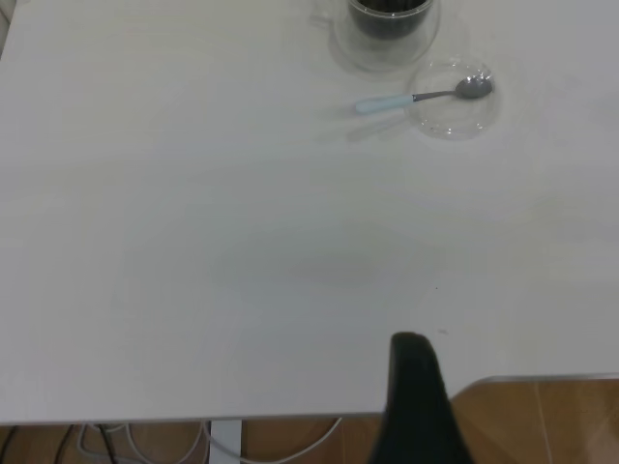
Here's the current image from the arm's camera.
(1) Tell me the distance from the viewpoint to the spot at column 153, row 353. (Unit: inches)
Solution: Estimated at 18.5 inches.
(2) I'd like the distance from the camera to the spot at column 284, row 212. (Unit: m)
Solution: It's roughly 0.521 metres from the lens.
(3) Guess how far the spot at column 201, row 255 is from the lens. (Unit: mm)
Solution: Looks like 505 millimetres.
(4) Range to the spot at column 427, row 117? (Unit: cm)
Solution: The spot at column 427, row 117 sits about 56.0 centimetres away.
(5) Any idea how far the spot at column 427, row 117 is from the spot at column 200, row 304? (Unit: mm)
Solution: Roughly 271 millimetres in a straight line.
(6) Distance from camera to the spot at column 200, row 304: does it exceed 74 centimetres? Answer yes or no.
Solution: no
